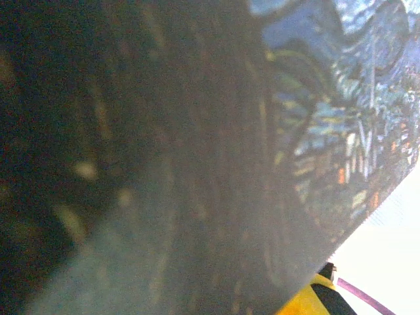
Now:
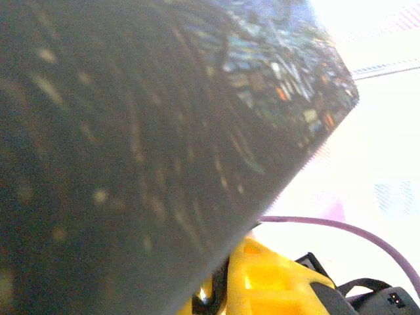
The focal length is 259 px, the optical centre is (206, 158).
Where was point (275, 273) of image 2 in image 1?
moved
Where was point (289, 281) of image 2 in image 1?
moved
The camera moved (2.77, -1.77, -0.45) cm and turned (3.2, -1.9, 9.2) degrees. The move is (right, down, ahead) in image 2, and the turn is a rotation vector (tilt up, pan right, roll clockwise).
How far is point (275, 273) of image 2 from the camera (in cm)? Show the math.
Match in image 1: it moved, so can't triangulate
Depth ~ 7.0 cm
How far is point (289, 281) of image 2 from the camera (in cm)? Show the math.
Match in image 1: it moved, so can't triangulate
Depth ~ 6.7 cm
